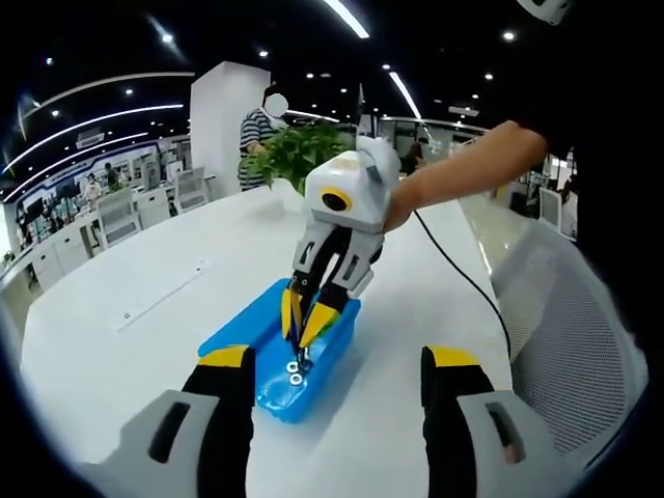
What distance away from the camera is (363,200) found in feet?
0.570

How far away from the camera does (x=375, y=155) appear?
173mm

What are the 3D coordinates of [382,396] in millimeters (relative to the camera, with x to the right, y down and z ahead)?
(48, 156, 193)

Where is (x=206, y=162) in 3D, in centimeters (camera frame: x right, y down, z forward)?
(-197.8, -133.9, 272.3)

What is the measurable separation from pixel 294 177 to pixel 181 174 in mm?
2357

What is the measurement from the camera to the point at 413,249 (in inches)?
19.92

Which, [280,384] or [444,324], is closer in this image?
[280,384]

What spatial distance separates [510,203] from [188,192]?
6066mm

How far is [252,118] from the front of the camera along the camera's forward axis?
135.6 cm

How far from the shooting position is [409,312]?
1.030ft

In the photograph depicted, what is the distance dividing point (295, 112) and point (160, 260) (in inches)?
197.59

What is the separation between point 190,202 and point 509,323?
2.975 m

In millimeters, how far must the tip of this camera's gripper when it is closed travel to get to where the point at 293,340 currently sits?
93

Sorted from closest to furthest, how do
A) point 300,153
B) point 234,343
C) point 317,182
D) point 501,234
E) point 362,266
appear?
point 317,182, point 362,266, point 234,343, point 300,153, point 501,234

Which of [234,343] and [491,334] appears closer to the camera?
[234,343]

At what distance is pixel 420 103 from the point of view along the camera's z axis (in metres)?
4.355

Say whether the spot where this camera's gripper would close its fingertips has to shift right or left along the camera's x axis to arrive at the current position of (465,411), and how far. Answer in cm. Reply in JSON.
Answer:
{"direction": "right", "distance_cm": 3.9}

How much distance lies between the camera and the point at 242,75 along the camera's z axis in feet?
7.810

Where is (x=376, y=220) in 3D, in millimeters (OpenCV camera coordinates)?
(34, -26, 190)

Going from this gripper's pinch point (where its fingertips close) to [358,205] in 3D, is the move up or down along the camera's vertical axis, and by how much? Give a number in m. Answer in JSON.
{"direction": "up", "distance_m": 0.095}

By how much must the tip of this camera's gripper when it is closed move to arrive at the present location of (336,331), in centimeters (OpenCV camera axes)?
(-0.4, 3.0, 11.2)

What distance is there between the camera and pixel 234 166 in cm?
269.0

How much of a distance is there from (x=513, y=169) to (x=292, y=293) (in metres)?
0.304

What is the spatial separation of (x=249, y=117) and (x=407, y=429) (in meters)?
1.851

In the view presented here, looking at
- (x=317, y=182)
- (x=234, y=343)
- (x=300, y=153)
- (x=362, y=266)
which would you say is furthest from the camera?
(x=300, y=153)

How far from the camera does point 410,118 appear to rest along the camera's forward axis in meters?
4.944
